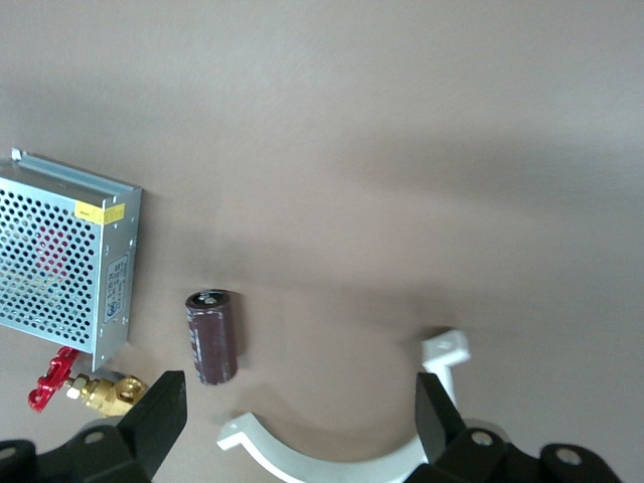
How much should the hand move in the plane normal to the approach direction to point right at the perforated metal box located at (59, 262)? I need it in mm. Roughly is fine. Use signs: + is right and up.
[-160, +44]
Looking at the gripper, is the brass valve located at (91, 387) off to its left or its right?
left
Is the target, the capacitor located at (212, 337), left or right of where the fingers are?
left
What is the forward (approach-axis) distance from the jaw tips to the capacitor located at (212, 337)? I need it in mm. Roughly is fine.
99
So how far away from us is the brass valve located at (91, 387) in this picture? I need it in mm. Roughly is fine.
300
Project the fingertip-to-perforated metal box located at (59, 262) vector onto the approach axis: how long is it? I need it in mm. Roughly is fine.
87
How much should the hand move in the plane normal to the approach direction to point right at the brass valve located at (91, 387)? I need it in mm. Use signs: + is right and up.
[-172, -60]
